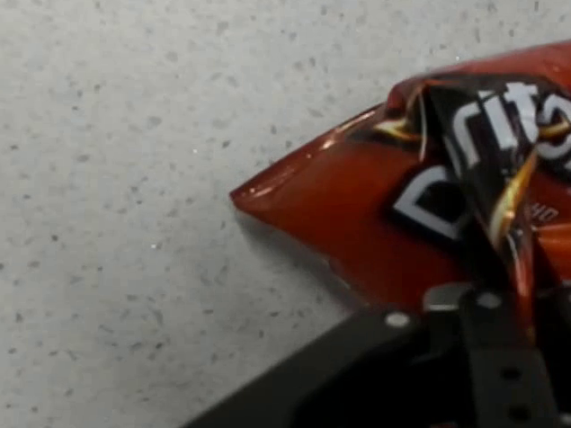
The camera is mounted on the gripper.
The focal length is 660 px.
- Depth check: is the spot at 207,225 in front of the spot at 523,245 from the camera's point of view? (yes/no)
- No
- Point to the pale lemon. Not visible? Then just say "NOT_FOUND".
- NOT_FOUND
- Give the pixel coordinates of a speckled countertop. Not visible? Then just say "NOT_FOUND".
- 22,109
